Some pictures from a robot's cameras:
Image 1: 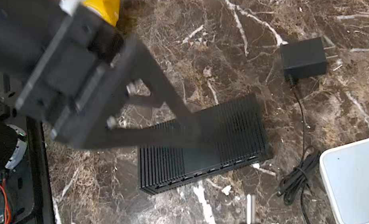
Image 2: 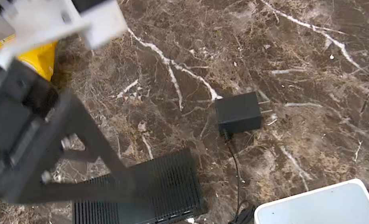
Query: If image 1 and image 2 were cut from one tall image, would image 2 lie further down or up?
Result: Up.
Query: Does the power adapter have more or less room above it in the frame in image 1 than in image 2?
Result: Less.
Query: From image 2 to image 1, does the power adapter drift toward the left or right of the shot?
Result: Right.
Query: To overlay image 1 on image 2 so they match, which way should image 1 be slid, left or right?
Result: Left.
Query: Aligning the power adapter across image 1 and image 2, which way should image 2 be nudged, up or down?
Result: Up.
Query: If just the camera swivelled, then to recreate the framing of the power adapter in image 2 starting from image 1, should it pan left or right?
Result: Right.
